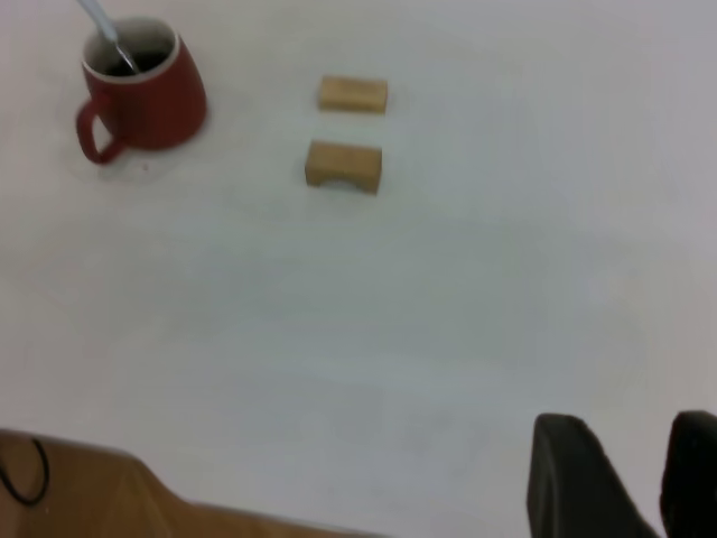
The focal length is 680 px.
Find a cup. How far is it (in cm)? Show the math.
Position in the image: (152, 100)
Edge pixels: (118, 22), (150, 149)
Apparent size = √((150 − 118)² + (149 − 22)²) = 131 px
True size ≈ 10.8 cm
Depth = focal length × true size / apparent size = 680 × 10.8 / 131 = 56.1 cm
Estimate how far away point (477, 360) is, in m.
0.496
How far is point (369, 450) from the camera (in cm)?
46.5
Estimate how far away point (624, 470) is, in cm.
45.7
